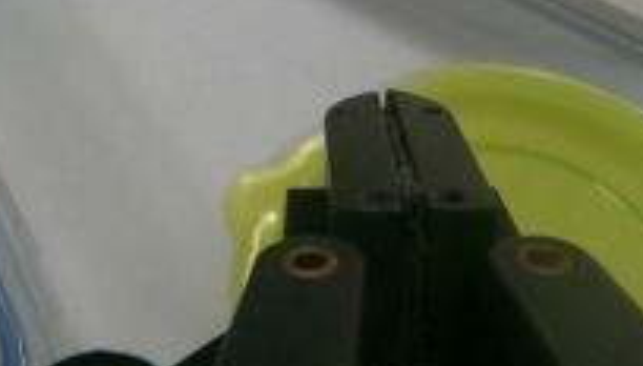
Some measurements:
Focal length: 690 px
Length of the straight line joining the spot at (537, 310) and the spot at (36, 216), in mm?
About 184 mm
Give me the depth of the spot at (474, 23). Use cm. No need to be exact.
About 24 cm
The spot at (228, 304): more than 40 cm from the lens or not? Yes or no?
No
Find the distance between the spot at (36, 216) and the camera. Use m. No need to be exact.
About 0.21 m
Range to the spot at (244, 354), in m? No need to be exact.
About 0.06 m
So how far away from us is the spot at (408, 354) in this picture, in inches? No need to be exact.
About 3 in
